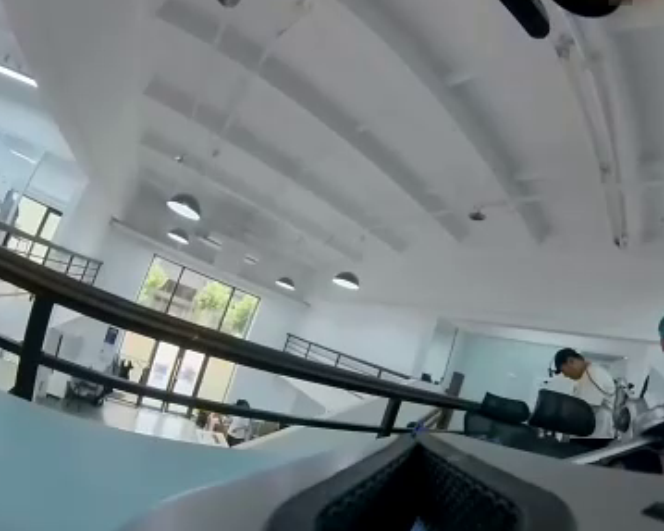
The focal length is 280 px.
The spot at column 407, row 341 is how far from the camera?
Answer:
The depth is 515.1 cm.
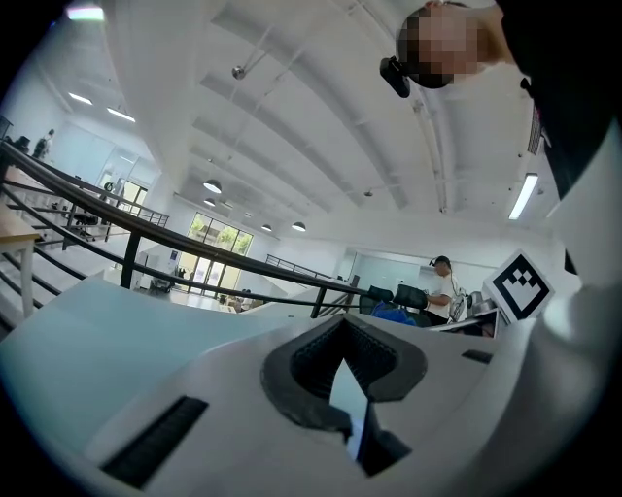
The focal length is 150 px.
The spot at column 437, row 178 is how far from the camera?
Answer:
The depth is 234.8 cm.
